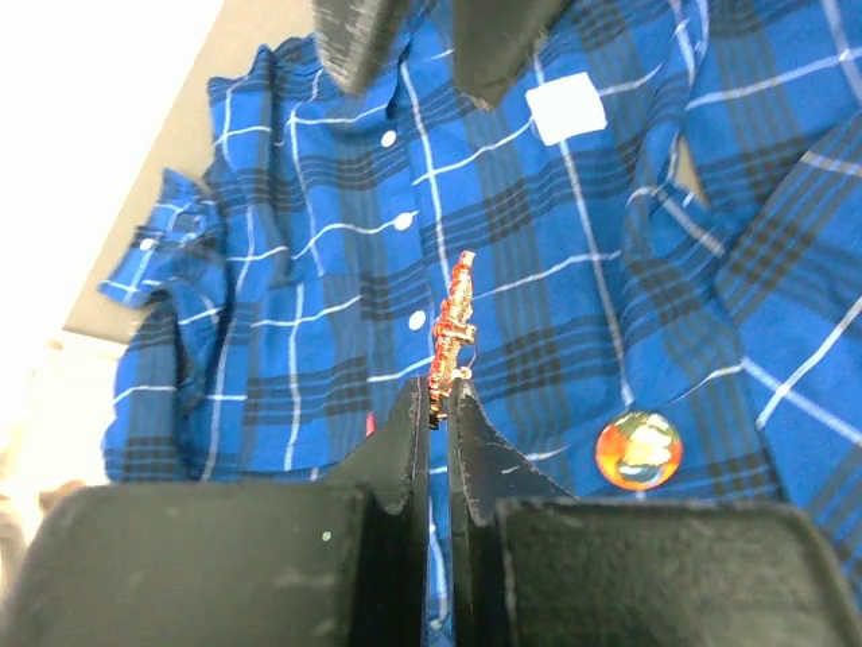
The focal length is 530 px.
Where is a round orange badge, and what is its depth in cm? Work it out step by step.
Pixel: (639, 448)
Edge pixels: (595, 451), (682, 451)
Apparent size = 682 − 595 = 87 px
Physical size ≈ 4.5 cm
Distance from the camera = focal length × physical size ÷ apparent size = 530 × 4.5 ÷ 87 = 27.4 cm
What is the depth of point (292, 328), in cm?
42.5
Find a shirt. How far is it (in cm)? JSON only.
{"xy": [294, 276], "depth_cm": 44.3}
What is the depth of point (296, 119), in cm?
47.6
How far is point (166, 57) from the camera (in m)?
0.631
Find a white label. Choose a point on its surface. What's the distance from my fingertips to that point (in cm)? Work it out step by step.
Where the fingertips would meet: pixel (441, 392), depth ≈ 14.9 cm
White label: pixel (567, 108), depth ≈ 37.4 cm
Ahead = object depth − fingertip depth = 37.4 − 14.9 = 22.5 cm
Right of the fingertips ≈ 9.2 cm
Down from the fingertips ≈ -17.3 cm
Total distance = √(ahead² + right² + down²) = √(22.5² + 9.2² + (-17.3)²) = 29.8 cm
